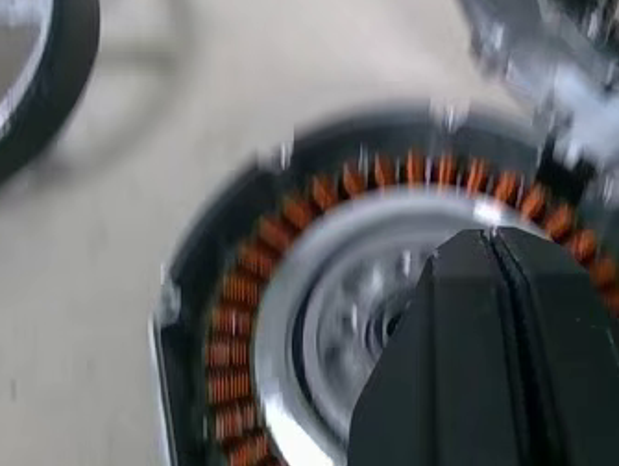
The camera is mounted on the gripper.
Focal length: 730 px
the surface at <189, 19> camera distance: 7 in
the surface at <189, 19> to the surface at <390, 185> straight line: 3 in
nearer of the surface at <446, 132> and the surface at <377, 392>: The surface at <377, 392>
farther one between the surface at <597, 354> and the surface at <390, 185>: The surface at <390, 185>
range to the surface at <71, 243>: 6 in
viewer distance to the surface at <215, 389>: 5 in
